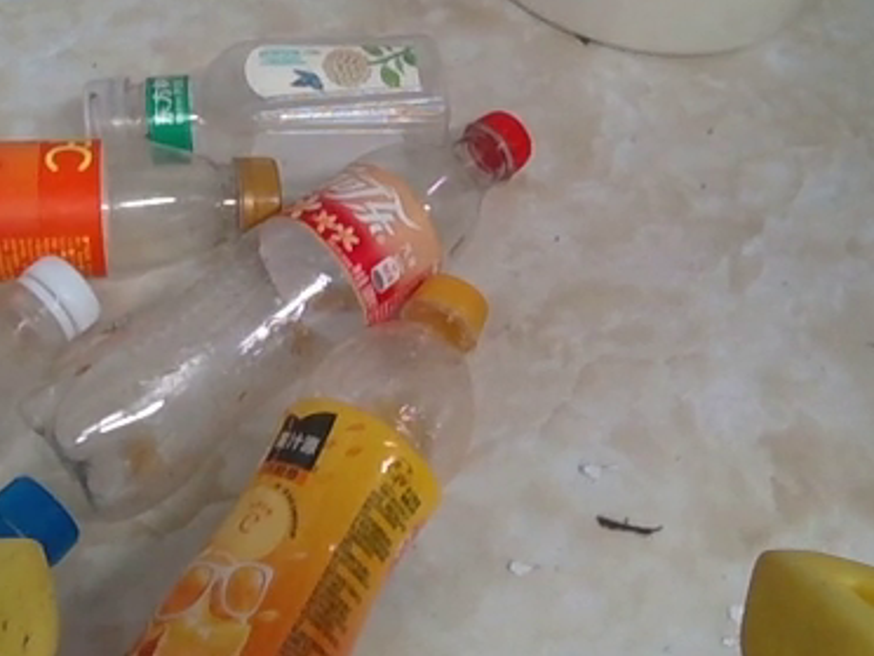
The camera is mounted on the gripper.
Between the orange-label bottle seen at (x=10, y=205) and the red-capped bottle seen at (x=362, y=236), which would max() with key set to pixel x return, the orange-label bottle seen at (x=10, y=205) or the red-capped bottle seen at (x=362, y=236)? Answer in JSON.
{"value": "the red-capped bottle"}
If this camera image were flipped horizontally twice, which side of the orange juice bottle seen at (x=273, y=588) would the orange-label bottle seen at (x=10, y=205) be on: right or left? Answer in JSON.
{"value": "left"}
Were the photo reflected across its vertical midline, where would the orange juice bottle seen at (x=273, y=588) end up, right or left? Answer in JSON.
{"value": "right"}
